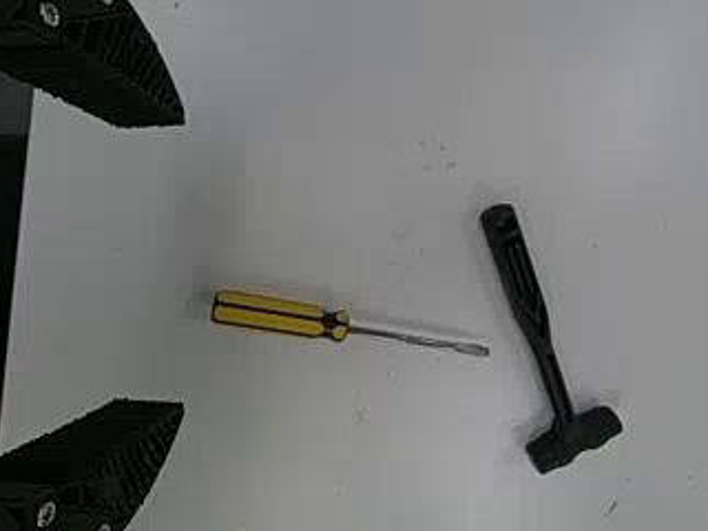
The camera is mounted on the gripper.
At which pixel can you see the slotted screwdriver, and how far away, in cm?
(273, 313), 27.4 cm
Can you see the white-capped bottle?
No.
